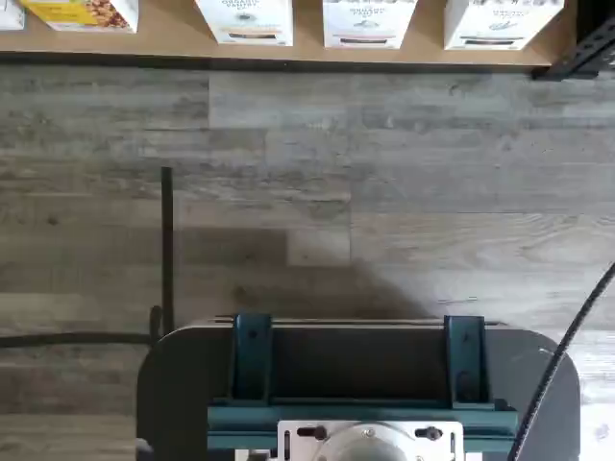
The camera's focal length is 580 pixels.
From the camera, how far is the box seen at (x=500, y=18)? Roughly is fine. Tell me briefly.
Maybe 78 cm.
Point to the grey plank floor, then give the depth in cm.
(x=384, y=192), 99 cm
